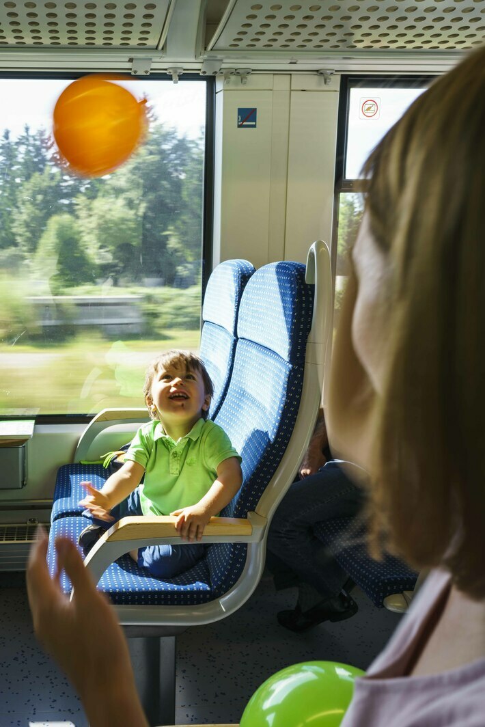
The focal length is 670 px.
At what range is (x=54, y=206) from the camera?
325 cm

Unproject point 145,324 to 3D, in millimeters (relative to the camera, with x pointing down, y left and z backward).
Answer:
(-200, 495, -3395)

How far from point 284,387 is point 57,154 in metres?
1.92

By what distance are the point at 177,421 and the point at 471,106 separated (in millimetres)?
1998

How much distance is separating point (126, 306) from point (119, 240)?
0.33m

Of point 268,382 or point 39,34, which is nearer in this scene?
point 268,382

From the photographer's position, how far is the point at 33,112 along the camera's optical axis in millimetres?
3178

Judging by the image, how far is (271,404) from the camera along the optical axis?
207 cm

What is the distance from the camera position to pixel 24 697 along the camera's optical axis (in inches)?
91.3

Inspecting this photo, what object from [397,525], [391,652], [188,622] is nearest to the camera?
[397,525]

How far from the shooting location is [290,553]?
8.49 feet

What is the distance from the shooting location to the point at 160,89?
3.24 m

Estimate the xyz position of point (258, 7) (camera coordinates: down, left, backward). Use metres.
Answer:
(-1.27, -0.06, -2.39)

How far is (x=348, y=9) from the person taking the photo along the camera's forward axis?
2400 mm

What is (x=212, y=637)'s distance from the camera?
2768 mm

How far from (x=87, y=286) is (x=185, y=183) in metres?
0.71

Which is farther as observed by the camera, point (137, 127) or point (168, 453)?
point (137, 127)

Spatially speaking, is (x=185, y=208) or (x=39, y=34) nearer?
(x=39, y=34)

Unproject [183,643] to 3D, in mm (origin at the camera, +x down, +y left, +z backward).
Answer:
(1137, 239, -2707)

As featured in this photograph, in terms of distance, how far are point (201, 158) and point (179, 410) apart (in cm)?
156

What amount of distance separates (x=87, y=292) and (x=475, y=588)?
9.97 feet

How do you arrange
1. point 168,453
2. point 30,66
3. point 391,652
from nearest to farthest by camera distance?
point 391,652 → point 168,453 → point 30,66

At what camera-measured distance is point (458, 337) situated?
424 millimetres
